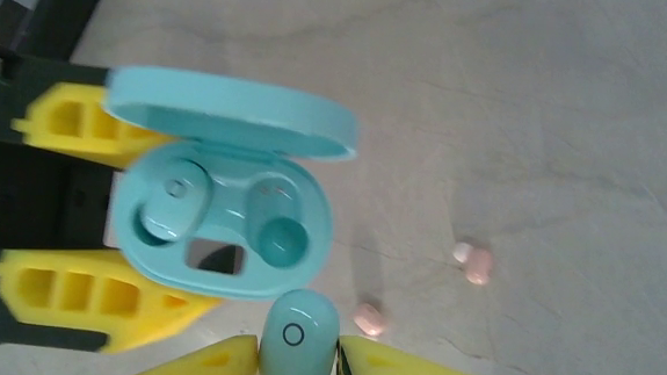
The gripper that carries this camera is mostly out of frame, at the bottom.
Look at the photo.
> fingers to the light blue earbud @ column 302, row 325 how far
8 millimetres
